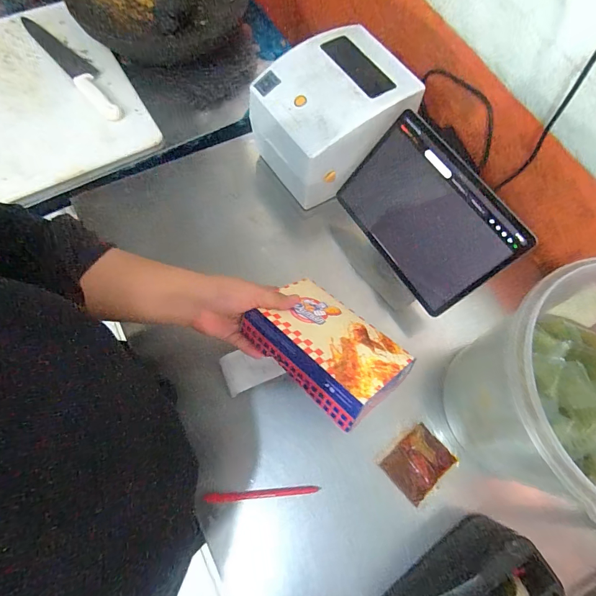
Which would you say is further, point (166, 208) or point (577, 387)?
point (166, 208)

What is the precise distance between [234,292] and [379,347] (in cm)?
17.6

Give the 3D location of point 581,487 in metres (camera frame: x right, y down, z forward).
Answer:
(0.234, 0.156, 0.300)

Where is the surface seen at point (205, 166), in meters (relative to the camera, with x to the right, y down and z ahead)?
(-0.164, -0.235, 0.648)

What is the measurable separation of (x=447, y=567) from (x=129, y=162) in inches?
30.42

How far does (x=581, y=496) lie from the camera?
30.0cm

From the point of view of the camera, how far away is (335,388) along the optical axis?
0.370 metres

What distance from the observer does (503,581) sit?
1.276 ft

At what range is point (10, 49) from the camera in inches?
28.91

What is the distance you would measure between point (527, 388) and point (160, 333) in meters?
0.428

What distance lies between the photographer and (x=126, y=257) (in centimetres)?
37.0

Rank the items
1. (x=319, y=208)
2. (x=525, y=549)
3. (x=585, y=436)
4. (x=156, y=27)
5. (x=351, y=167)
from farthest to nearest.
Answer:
1. (x=156, y=27)
2. (x=319, y=208)
3. (x=351, y=167)
4. (x=585, y=436)
5. (x=525, y=549)

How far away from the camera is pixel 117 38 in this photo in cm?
75.2

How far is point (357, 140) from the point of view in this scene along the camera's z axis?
0.524 metres

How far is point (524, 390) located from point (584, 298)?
198 millimetres

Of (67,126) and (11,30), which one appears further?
(11,30)

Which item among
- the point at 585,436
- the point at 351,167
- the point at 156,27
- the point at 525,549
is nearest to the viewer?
the point at 525,549

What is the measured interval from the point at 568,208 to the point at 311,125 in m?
0.405

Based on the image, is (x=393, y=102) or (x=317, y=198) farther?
(x=317, y=198)

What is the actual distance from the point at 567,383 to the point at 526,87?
1.406 feet

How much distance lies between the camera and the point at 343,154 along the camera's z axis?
53.8 centimetres

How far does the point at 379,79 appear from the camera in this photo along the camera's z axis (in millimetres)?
607

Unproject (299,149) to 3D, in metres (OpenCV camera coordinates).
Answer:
(0.002, -0.218, 0.536)
